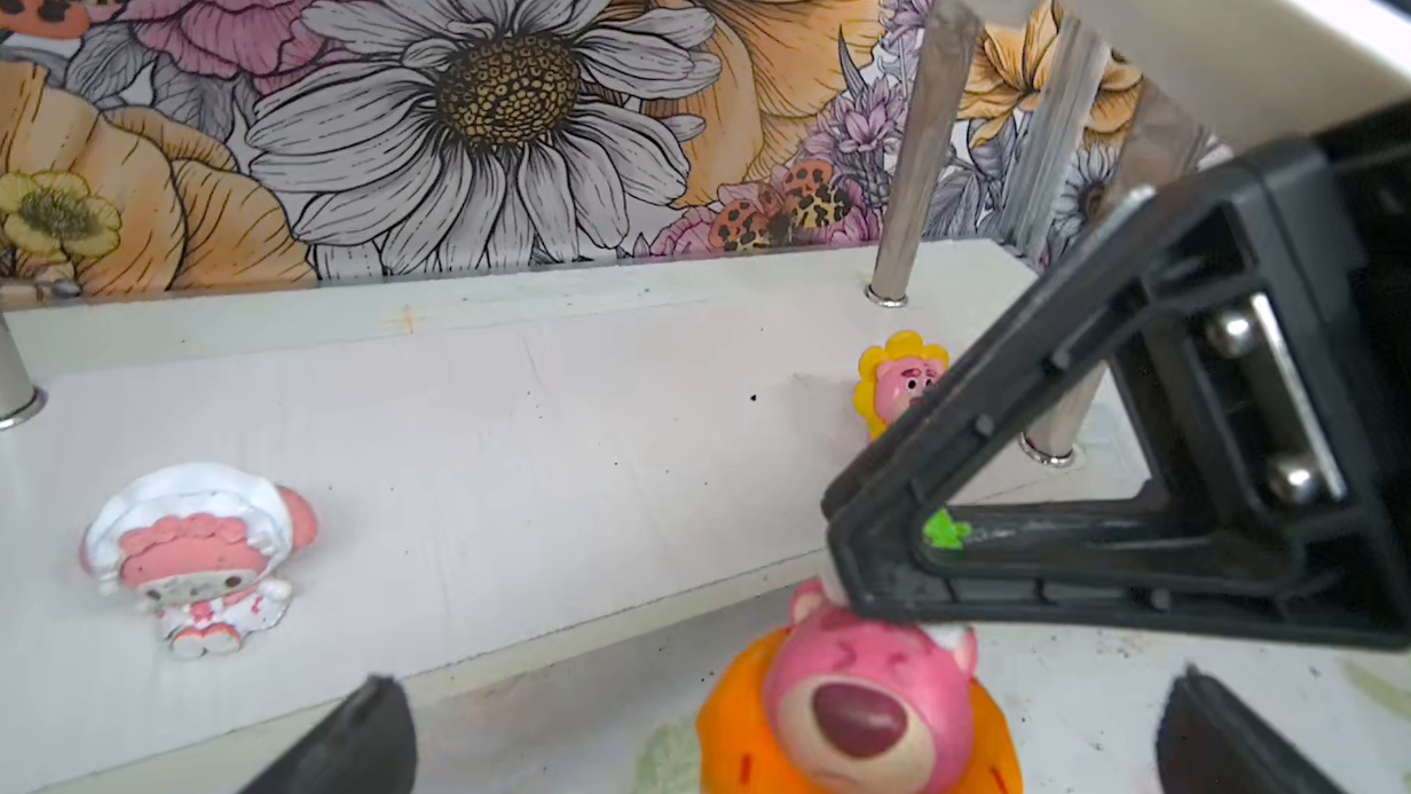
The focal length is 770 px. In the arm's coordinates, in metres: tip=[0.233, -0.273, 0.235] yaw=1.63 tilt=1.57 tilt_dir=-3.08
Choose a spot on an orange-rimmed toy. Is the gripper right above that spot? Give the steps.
Orange-rimmed toy: at (864, 732)
Spot straight below the gripper: below the image
Offset right in the image ≈ 0.017 m
Offset up in the image ≈ 0.017 m
Image right, in the arm's axes = (cos(yaw), sin(yaw)) = (cos(1.63), sin(1.63)) = (-0.059, 0.998)
Image up, in the arm's axes = (-sin(yaw), cos(yaw)) = (-0.998, -0.059)
Move = offset right * image right + offset up * image up = 0.017 * (-0.059, 0.998) + 0.017 * (-0.998, -0.059) = (-0.018, 0.016) m
Target = tip + move = (0.233, -0.273) + (-0.018, 0.016) = (0.215, -0.257) m
Distance to move = sqrt((-0.018)^2 + 0.016^2) = 0.024 m
Lined up (within 0.02 m)? 0.024 >= 0.02, so no
